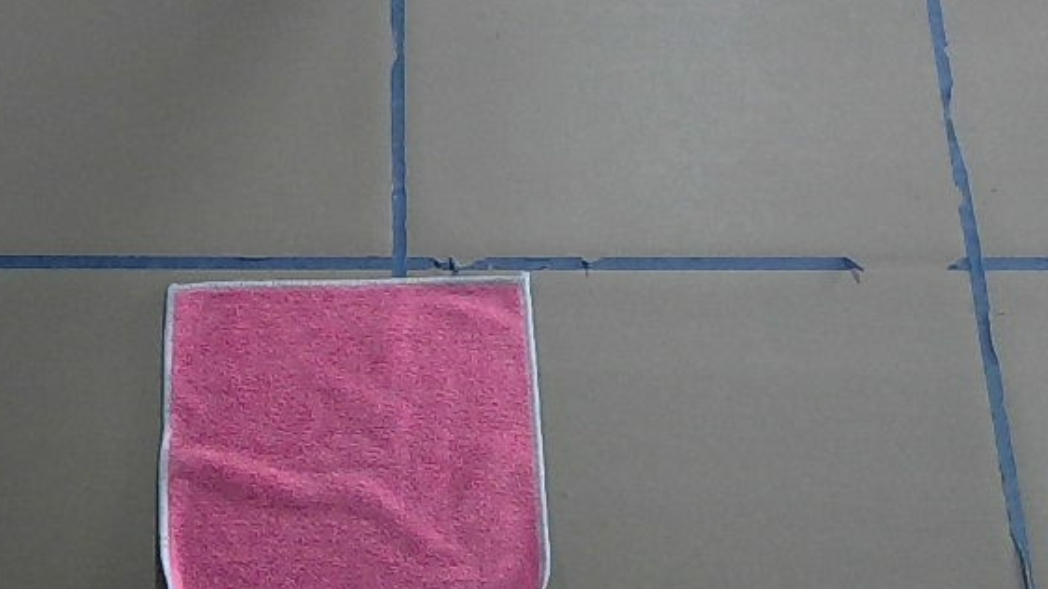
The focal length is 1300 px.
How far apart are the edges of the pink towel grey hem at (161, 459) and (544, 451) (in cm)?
24.7
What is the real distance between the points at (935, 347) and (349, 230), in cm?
40.6
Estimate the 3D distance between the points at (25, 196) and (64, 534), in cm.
25.1
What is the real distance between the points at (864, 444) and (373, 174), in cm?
38.3
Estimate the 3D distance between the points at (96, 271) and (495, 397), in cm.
28.7
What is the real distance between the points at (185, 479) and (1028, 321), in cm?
57.5
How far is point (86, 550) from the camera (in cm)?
82.4
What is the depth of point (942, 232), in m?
0.91
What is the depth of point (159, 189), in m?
0.92
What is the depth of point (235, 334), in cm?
87.4
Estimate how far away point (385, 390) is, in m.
0.86
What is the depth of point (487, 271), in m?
0.90
